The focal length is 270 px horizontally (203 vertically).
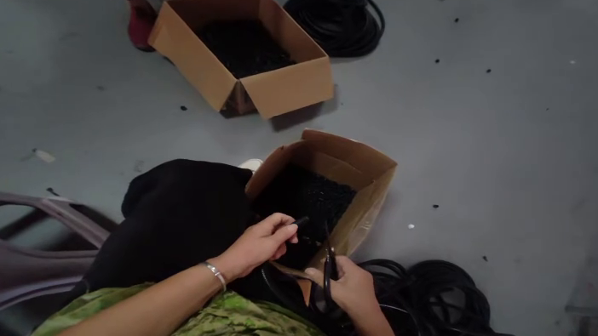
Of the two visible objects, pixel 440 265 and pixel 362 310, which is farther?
pixel 440 265

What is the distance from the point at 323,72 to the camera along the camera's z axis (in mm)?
975

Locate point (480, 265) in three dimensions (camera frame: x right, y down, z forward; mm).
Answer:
(728, 517, 987)

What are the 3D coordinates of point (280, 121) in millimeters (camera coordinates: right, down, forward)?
(-63, -213, 1024)

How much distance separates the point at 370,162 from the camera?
0.69 metres

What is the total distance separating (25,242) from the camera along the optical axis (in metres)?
0.71

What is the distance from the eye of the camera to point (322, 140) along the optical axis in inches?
27.26

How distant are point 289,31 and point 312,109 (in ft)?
1.09

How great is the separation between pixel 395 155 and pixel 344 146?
0.50 m

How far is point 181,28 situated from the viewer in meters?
0.92

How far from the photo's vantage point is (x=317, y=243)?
819 millimetres

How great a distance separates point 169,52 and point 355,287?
3.509ft

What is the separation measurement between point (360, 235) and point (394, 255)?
1.633 feet

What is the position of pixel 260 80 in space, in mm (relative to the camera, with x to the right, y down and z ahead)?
(-111, -338, 873)

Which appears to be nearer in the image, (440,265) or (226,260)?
(226,260)

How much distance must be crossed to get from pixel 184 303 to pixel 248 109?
2.866 ft

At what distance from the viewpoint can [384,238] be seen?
0.94 metres

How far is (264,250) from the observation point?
0.34 metres

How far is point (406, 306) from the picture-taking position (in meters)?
0.64

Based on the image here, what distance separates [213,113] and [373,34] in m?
0.86
